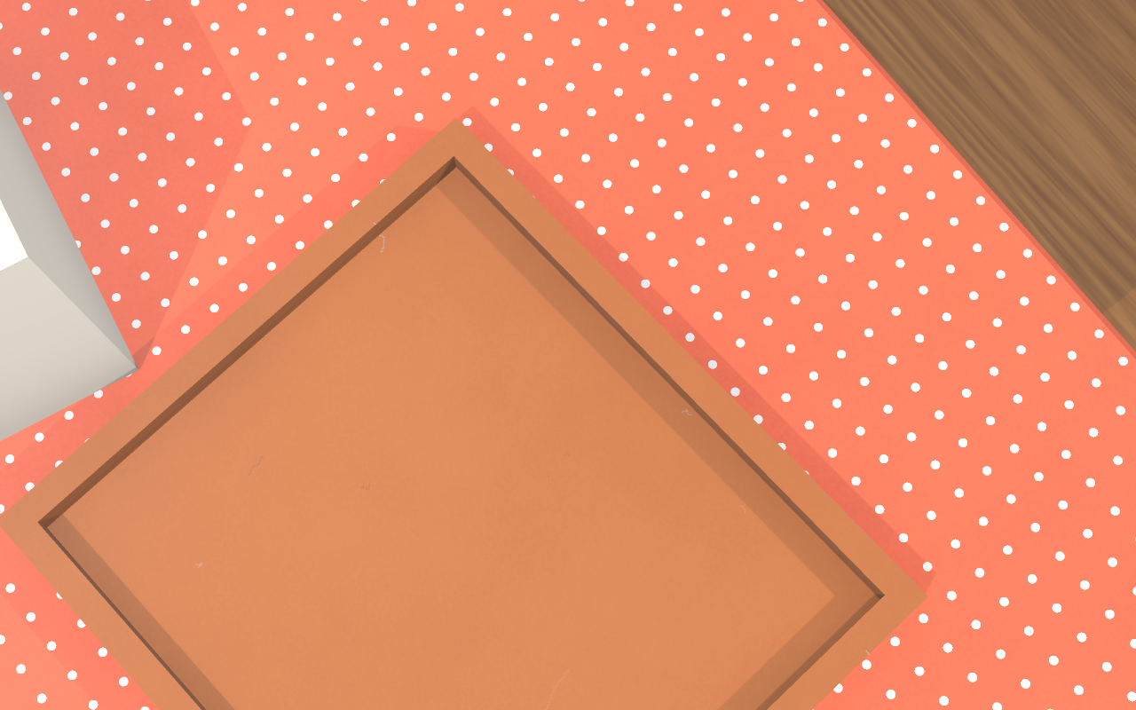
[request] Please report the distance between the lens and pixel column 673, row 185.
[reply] 0.45 m.
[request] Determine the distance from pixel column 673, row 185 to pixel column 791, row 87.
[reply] 0.04 m.
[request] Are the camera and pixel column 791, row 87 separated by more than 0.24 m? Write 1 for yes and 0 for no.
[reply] 1
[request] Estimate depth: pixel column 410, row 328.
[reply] 0.44 m.
